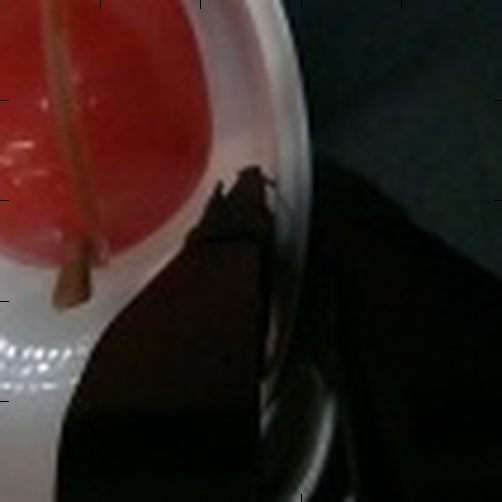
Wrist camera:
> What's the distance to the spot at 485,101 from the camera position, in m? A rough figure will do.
0.18
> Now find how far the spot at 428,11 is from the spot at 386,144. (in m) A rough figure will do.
0.03
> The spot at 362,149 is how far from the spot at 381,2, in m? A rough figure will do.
0.03
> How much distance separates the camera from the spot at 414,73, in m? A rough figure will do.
0.18
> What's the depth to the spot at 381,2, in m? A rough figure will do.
0.18
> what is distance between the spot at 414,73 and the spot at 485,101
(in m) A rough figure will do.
0.02
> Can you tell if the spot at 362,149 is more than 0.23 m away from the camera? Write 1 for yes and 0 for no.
0
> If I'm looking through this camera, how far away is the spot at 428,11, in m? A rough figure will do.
0.18
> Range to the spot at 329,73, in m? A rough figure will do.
0.18
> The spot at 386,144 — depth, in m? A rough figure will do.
0.18
